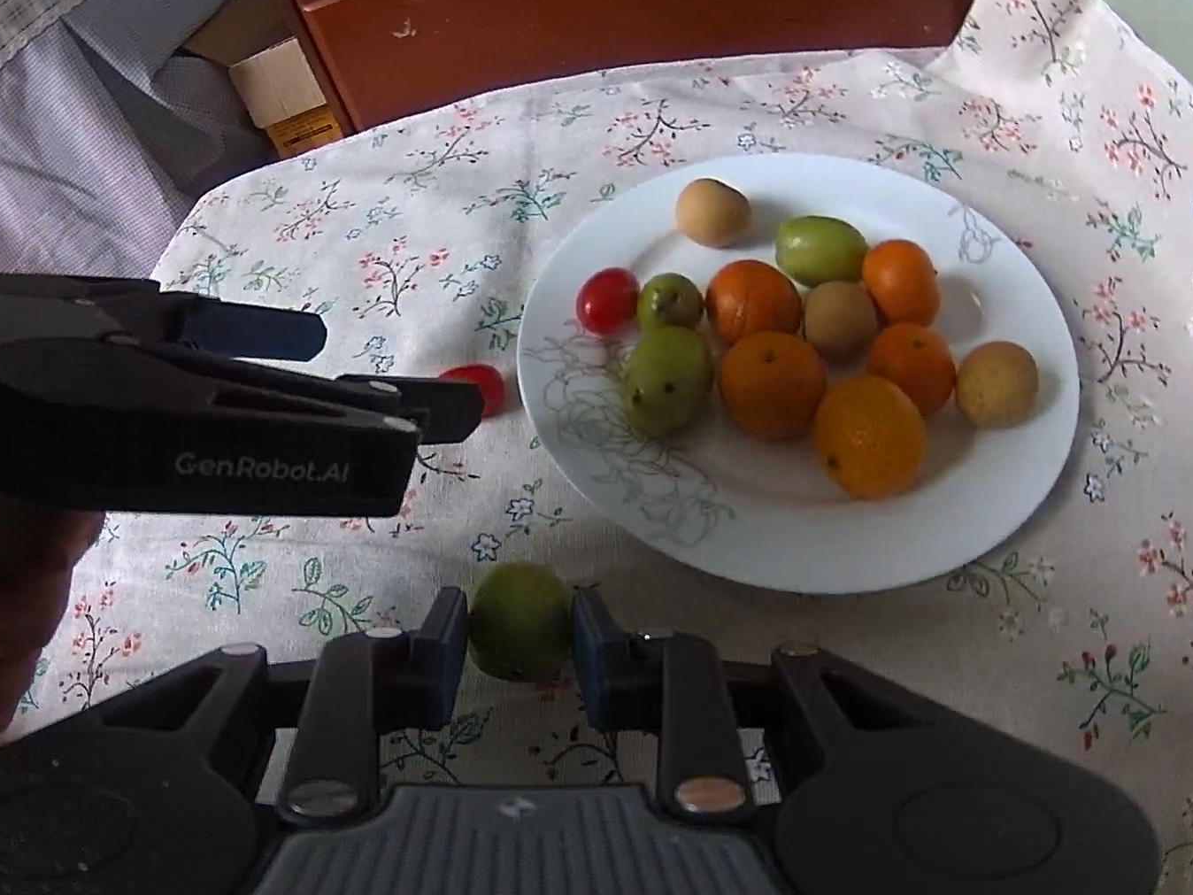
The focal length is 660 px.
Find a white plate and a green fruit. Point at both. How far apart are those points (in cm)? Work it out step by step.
White plate: at (737, 507), depth ≈ 18.2 cm
Green fruit: at (521, 606), depth ≈ 13.9 cm
Difference across the image ≈ 6.5 cm
Depth difference = 18.2 - 13.9 = 4.3 cm
Distance = sqrt(difference across the image^2 + depth difference^2) = sqrt(6.5^2 + 4.3^2) = 7.8 cm
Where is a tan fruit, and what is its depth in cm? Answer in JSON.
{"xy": [998, 379], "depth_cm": 15.7}
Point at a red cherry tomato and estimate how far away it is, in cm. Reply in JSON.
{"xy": [604, 307], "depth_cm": 22.5}
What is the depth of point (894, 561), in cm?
15.5
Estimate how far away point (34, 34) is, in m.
0.366
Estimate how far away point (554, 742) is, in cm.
16.6
